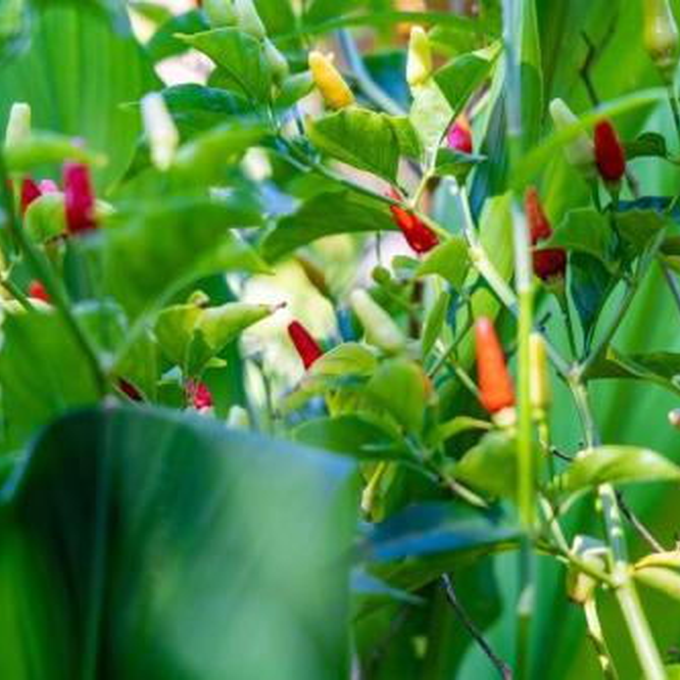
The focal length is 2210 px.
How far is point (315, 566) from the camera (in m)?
0.549
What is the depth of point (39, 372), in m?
0.592
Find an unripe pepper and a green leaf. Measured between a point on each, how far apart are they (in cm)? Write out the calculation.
Unripe pepper: pixel (491, 368), depth ≈ 60.0 cm
Green leaf: pixel (619, 468), depth ≈ 59.5 cm
Difference in the image plane ≈ 4.4 cm
Depth difference = 60.0 - 59.5 = 0.5 cm
Distance = sqrt(difference in the image plane^2 + depth difference^2) = sqrt(4.4^2 + 0.5^2) = 4.4 cm
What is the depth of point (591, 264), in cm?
71.3
